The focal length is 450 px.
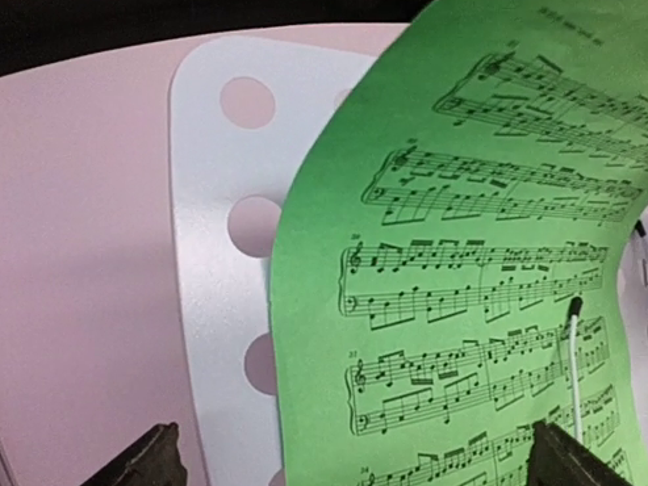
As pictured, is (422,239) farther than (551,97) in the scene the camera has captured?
Yes

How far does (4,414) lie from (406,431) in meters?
0.622

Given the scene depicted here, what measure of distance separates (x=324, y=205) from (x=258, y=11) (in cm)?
412.3

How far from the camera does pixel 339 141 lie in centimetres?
11.9

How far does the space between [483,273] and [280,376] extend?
0.090m

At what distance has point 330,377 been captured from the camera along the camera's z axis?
13.6 centimetres

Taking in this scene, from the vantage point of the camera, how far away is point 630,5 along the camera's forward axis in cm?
8.7

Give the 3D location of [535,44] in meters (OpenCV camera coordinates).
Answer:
(0.054, -0.051, 0.098)

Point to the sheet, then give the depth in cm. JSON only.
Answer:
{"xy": [490, 247], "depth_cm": 16.9}

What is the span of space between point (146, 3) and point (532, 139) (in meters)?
4.116

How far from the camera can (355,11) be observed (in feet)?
12.225

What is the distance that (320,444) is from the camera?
0.130 metres

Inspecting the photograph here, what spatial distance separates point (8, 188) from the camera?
0.498 metres

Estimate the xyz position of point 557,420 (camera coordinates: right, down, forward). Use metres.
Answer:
(0.103, 0.081, 0.171)

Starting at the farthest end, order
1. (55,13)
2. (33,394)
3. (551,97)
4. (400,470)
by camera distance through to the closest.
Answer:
(55,13) > (33,394) > (400,470) > (551,97)

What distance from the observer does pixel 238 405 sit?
12.5cm

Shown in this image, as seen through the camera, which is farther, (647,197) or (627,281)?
(627,281)

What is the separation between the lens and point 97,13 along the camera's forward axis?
3242 millimetres
